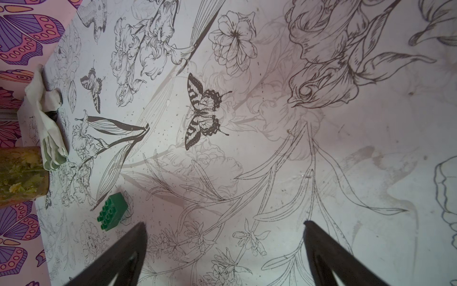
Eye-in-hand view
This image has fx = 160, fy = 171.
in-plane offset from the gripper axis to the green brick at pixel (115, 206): 19.0 centimeters left and 13.2 centimeters down
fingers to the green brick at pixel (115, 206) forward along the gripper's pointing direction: 13.5 centimeters
